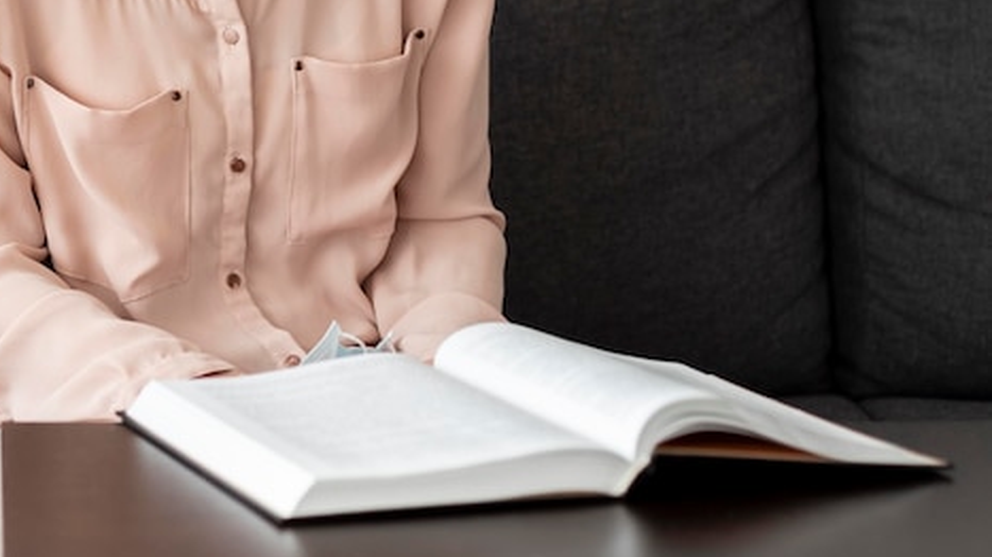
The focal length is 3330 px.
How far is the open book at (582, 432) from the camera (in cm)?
155.2
